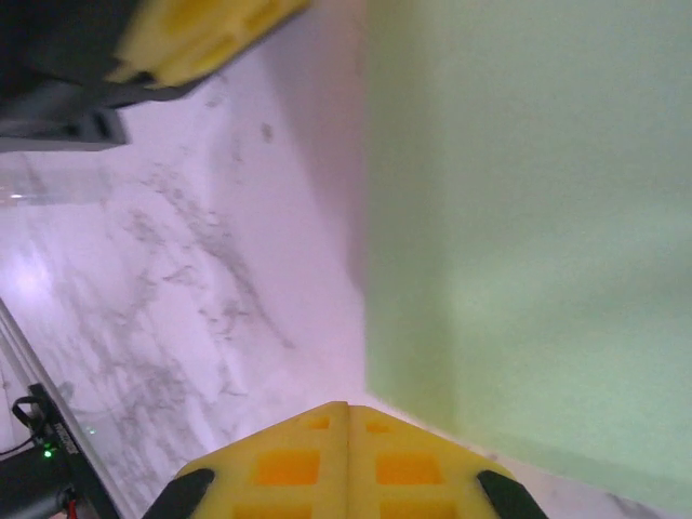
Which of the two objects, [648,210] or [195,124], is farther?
[195,124]

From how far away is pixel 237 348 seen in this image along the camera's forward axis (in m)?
0.147

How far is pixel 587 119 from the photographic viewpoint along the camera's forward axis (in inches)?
2.49

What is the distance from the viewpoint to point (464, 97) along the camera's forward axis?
7.5 centimetres

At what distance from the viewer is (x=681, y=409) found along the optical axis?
0.205ft

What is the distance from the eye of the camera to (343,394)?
11.4 centimetres

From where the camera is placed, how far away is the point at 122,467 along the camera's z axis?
28.1 cm

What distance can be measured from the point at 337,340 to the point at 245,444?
1.71 inches

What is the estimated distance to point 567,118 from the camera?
65 millimetres

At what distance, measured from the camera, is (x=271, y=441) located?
7.3cm

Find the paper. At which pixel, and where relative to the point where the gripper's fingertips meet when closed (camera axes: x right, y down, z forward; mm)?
[541, 216], offset (32, -44, -23)

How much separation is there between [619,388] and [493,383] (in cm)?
2.1

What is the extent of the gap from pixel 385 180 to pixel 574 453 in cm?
6.3

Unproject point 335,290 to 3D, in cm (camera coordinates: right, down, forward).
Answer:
(-0.3, 0.7, 10.8)

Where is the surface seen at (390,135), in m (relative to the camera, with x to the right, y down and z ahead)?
(0.009, -0.026, 0.087)

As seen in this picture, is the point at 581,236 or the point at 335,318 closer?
the point at 581,236

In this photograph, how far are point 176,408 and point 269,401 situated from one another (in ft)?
0.263

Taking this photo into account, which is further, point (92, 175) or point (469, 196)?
point (92, 175)
